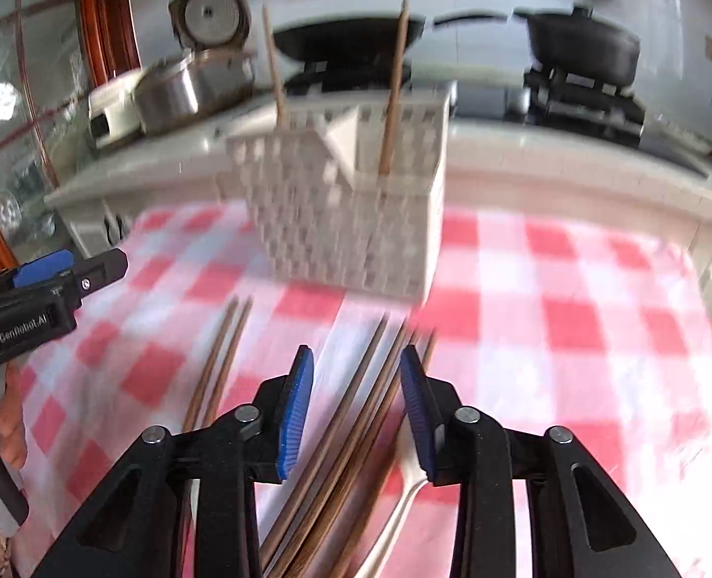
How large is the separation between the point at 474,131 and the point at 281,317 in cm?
27.5

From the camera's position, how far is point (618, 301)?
219 millimetres

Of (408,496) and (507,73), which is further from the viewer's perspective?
(507,73)

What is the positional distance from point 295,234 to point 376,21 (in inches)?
15.74

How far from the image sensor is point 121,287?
0.323 meters

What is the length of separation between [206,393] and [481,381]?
0.199 metres

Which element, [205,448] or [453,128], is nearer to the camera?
[205,448]

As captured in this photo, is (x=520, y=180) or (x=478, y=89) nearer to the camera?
(x=520, y=180)

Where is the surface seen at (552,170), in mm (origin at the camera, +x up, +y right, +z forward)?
(123, 206, 265)

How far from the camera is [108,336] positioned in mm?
262

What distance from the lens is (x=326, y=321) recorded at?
251mm

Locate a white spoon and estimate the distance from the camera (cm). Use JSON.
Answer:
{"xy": [395, 518], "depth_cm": 13.7}

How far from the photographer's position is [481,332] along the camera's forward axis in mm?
224

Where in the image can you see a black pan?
(583, 45)

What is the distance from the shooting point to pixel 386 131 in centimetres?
21.0

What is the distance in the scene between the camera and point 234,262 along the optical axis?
0.327 meters

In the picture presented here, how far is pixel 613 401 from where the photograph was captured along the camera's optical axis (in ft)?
0.517

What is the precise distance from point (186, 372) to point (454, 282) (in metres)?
0.241

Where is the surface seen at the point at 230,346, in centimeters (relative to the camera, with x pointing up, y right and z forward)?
(-4.8, -10.2, 23.8)
